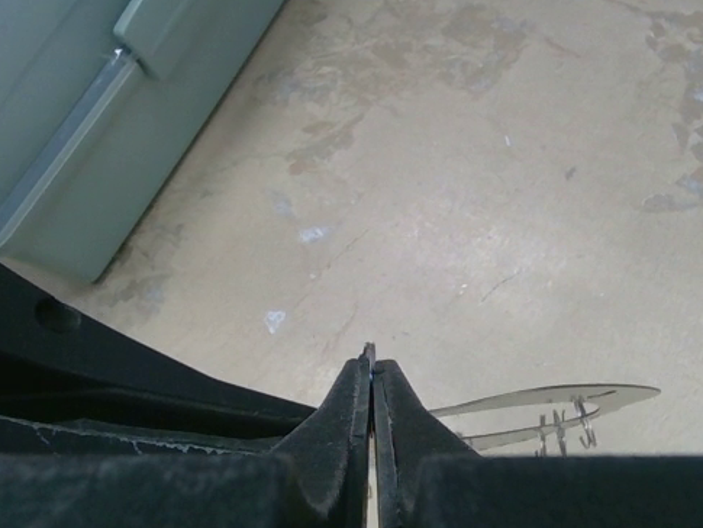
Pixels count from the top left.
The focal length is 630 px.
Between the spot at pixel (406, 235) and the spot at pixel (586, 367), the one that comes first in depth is the spot at pixel (586, 367).
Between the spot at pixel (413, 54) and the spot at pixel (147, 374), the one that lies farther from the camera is the spot at pixel (413, 54).
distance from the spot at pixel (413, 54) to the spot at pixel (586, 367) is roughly twenty-nine centimetres
